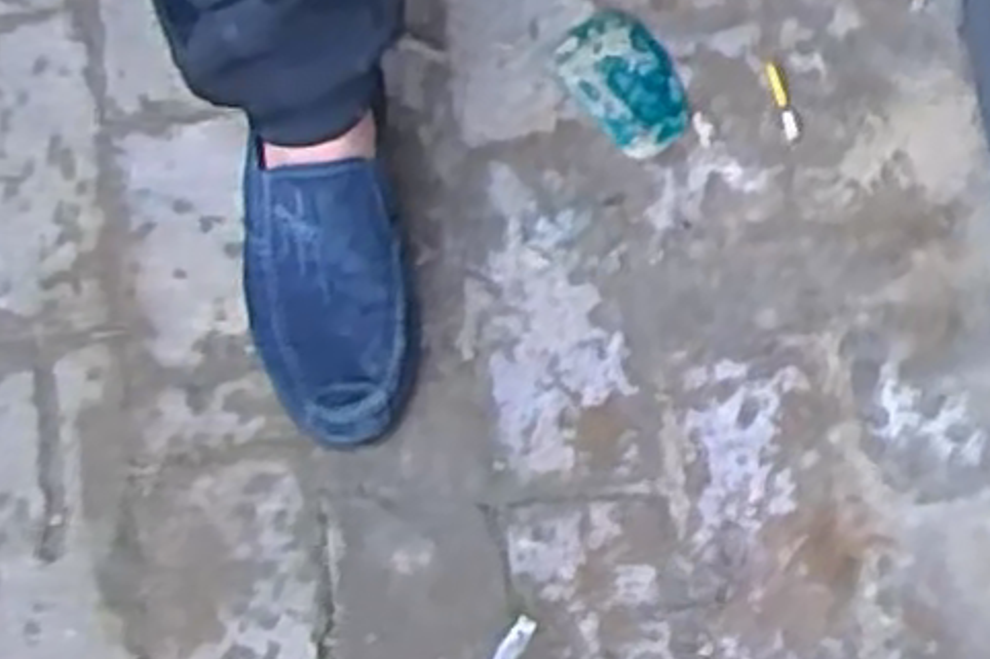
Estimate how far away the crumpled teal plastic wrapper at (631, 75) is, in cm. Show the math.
Opposite edges: (575, 25), (678, 140)
Actual size ≈ 10.3 cm
Size in pixels = √((678 − 575)² + (140 − 25)²) = 154 px
Focal length ≈ 1520 px
Distance from the camera = focal length × actual size / size in pixels = 1520 × 10.3 / 154 = 101.7 cm
